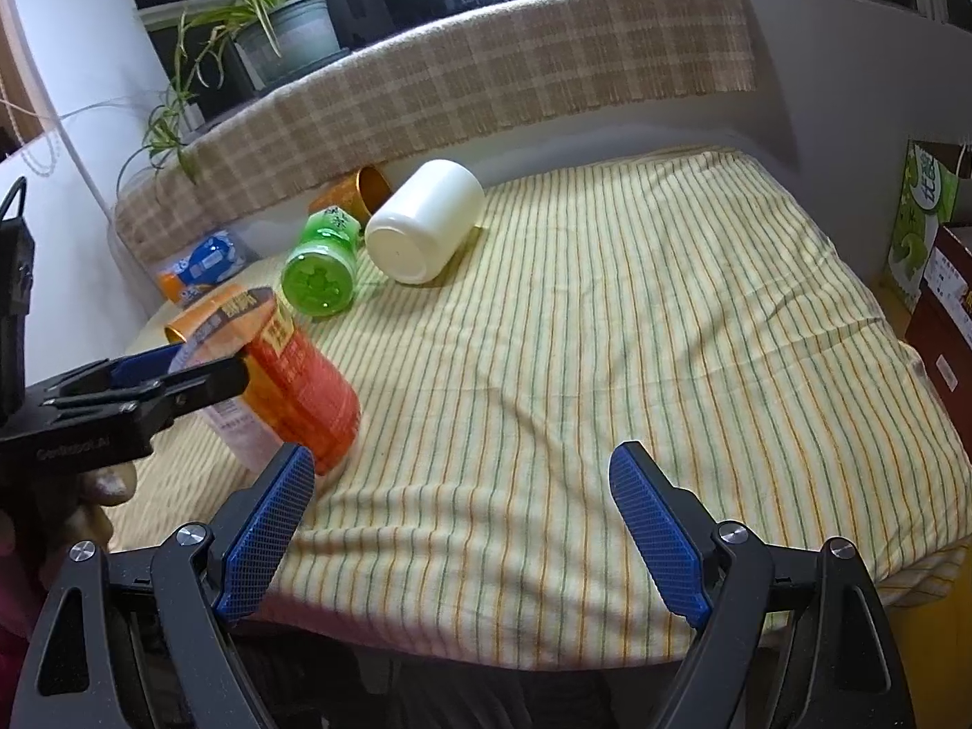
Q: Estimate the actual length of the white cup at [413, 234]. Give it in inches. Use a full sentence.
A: In the real world, the longest dimension of the white cup at [413, 234] is about 4.4 in.
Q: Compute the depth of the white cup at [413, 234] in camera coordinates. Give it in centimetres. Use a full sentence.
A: Along the camera's viewing axis, the white cup at [413, 234] is 30.1 cm out.
